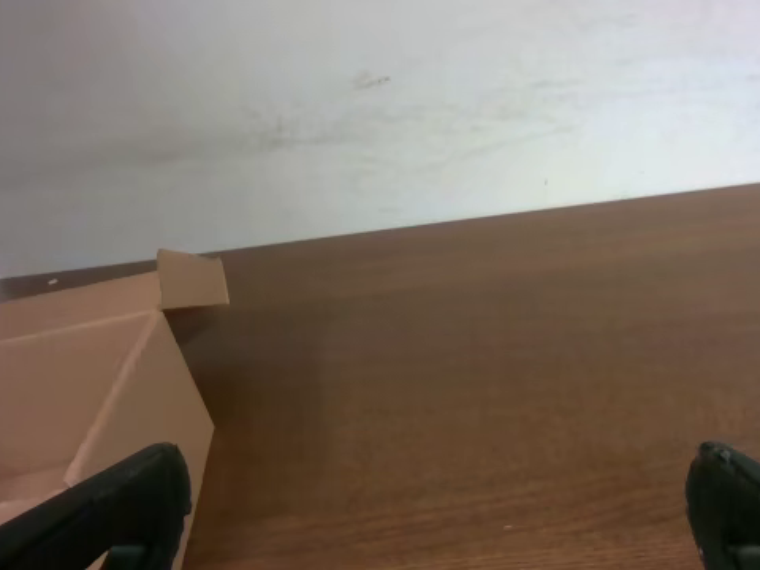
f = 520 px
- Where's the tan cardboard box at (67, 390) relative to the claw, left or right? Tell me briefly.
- The answer is left.
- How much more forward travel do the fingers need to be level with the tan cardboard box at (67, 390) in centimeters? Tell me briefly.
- Roughly 18.7 cm.
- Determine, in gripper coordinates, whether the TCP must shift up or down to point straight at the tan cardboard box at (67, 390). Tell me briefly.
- The gripper should go down.
